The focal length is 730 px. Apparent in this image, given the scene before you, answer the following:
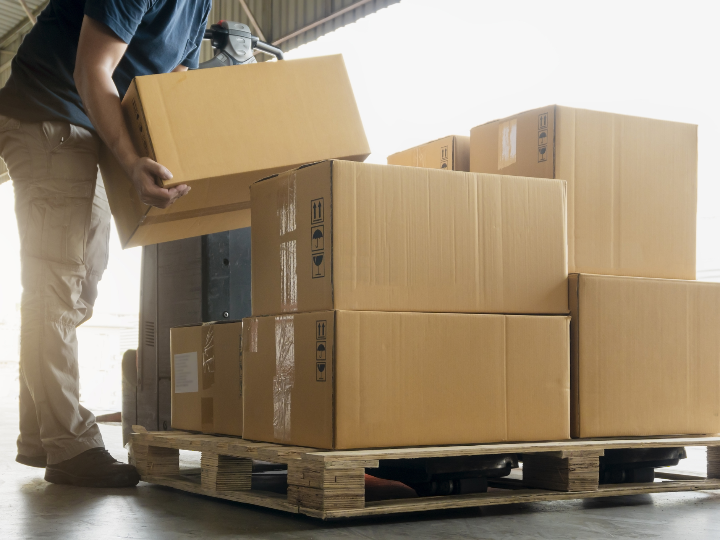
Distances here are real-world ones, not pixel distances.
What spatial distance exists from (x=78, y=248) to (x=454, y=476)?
132cm

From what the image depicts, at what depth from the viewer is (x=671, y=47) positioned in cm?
631

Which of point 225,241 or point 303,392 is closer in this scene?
point 303,392

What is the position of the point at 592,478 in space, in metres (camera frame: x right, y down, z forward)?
(0.61, 0.55, 1.92)

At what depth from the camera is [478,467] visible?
6.13 ft

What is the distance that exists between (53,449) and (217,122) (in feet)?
3.65

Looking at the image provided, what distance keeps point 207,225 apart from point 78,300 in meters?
0.50

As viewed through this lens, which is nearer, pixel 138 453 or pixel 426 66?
pixel 138 453

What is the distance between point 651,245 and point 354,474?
1219 millimetres

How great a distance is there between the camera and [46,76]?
91.1 inches

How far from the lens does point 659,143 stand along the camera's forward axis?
2.28 meters

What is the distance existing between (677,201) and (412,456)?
125cm

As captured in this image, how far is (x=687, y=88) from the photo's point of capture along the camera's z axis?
656 cm

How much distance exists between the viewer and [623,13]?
5.65 meters

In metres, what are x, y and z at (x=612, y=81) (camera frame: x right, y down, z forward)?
(1.95, -1.46, 5.67)

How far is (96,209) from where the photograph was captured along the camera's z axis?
93.9 inches

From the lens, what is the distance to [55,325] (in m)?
2.22

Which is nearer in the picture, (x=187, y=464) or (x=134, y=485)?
(x=134, y=485)

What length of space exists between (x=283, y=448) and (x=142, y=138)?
34.6 inches

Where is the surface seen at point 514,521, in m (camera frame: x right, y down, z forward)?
(0.36, 0.59, 1.71)

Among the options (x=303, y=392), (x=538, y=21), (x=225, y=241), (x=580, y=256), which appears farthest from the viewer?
(x=538, y=21)

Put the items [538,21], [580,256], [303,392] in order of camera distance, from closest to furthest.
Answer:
[303,392] → [580,256] → [538,21]

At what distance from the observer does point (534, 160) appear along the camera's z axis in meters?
2.17
